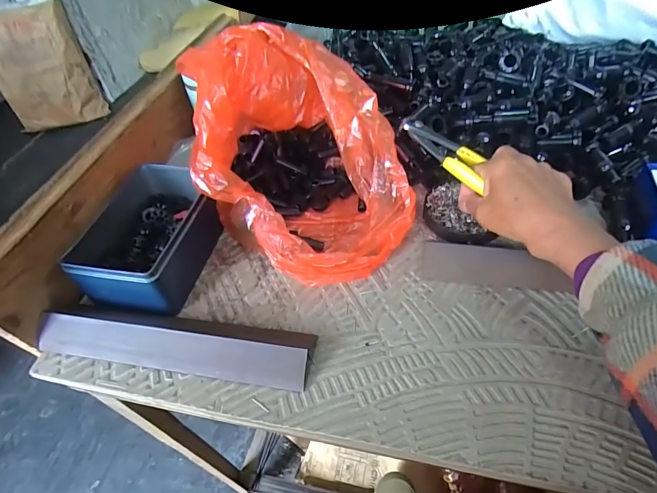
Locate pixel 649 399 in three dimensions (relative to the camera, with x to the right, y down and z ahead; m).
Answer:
(0.187, 0.089, 0.228)

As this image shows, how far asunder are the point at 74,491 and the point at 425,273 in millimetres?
1162

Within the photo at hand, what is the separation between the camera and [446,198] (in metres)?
0.425

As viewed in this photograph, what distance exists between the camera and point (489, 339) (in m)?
0.324

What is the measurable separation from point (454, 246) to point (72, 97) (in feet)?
8.749

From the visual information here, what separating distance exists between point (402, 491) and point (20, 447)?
1.076 m

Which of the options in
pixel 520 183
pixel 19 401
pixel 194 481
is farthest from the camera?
pixel 19 401

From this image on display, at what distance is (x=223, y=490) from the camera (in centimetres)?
97.6

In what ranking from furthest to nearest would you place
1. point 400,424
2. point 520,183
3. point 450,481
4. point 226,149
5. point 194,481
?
point 194,481
point 450,481
point 226,149
point 520,183
point 400,424

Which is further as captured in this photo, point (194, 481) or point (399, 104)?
point (194, 481)

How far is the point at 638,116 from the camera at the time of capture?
459mm

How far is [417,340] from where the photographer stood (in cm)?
32.7

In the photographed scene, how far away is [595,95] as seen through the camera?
1.588ft

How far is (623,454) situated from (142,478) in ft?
3.669

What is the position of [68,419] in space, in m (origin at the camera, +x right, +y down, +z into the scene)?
(-0.752, 0.498, 1.126)

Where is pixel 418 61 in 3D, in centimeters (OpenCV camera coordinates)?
(12.3, -25.2, 53.3)

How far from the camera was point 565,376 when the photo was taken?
0.300 metres

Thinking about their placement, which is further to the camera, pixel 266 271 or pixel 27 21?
pixel 27 21

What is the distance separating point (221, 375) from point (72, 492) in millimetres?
1050

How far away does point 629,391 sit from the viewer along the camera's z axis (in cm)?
24.3

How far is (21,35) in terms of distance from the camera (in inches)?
79.79

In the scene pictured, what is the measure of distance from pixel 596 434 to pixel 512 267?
14.5 centimetres

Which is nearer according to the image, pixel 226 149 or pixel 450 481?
pixel 226 149
